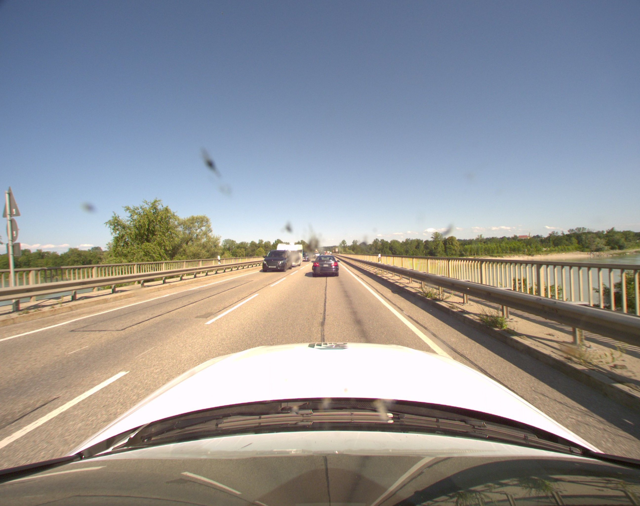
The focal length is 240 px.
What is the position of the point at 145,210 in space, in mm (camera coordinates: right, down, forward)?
(-12666, -2870, 16923)

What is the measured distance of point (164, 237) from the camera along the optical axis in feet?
57.8

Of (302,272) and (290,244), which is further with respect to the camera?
(290,244)

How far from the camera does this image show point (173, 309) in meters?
6.63

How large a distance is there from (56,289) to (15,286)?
2.44 feet

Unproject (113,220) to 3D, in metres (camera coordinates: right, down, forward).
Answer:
(-13.65, -2.01, 15.52)

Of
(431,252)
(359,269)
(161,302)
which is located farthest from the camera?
(359,269)

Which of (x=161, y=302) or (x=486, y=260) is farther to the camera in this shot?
(x=161, y=302)

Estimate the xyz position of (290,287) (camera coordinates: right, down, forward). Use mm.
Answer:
(-1501, 1533, 10415)

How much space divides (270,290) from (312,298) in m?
2.52

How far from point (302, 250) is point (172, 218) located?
53.8 ft

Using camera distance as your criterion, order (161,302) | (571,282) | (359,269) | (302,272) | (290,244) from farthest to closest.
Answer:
(290,244) > (359,269) > (302,272) > (161,302) > (571,282)

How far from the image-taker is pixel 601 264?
3.98 metres

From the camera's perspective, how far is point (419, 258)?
39.1 feet

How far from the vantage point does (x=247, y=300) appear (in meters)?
7.67

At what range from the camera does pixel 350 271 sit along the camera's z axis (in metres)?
18.2

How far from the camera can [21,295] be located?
19.1 feet

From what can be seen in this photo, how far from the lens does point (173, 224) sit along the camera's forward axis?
2147 centimetres

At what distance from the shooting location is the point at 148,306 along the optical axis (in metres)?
6.93

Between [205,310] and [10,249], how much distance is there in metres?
4.78

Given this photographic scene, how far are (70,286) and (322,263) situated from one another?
33.9 ft

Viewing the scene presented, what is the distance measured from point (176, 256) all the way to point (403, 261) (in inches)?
759

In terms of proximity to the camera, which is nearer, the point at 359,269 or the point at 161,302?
the point at 161,302
